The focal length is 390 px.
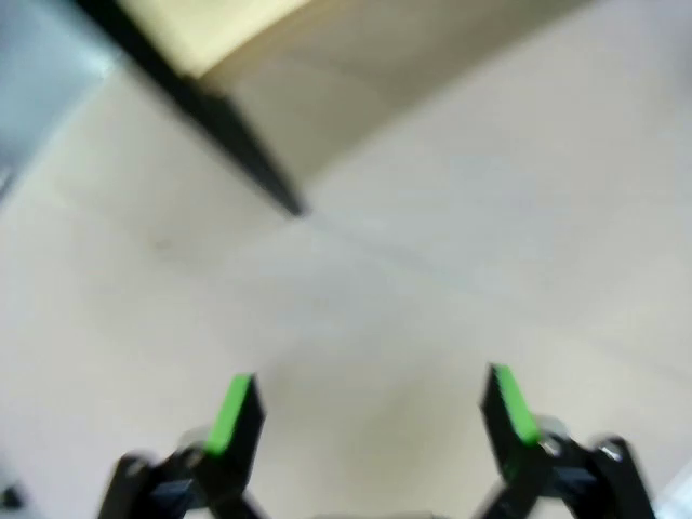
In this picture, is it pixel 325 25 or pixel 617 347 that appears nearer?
pixel 617 347

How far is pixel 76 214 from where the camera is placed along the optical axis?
26.9 cm

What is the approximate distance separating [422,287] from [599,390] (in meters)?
0.15

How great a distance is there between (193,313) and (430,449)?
185 millimetres

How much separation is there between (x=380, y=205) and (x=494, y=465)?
0.19 meters

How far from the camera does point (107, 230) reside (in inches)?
10.44

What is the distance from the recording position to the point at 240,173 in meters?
0.26

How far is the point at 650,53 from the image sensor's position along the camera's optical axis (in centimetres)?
23.8

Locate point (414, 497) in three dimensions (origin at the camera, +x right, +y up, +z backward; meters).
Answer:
(0.047, -0.160, -0.234)

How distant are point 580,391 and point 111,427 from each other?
13.83 inches

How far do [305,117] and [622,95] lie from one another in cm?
25.5

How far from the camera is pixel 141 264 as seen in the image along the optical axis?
0.854 ft

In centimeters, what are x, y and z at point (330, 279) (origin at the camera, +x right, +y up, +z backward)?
(-1.0, -0.9, -24.9)

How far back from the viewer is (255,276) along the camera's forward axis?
0.25m

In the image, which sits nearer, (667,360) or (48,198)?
(667,360)

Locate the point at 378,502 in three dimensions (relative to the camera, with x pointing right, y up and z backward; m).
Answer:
(0.023, -0.163, -0.235)

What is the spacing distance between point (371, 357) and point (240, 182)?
0.15 meters

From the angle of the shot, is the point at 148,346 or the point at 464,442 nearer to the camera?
the point at 464,442

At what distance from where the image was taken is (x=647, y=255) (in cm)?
23.1

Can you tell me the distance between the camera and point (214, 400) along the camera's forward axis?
249 mm

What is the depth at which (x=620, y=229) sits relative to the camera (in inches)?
9.23
